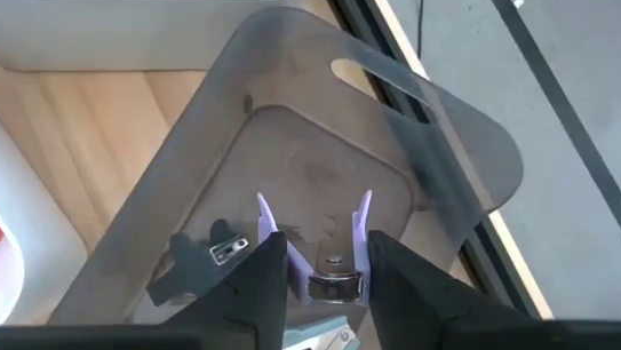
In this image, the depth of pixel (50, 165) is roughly 8.0 inches.
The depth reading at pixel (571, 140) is 50.7 inches.
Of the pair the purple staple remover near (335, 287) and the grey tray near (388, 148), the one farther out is the grey tray.
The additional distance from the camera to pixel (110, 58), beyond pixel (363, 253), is 4.0 inches.
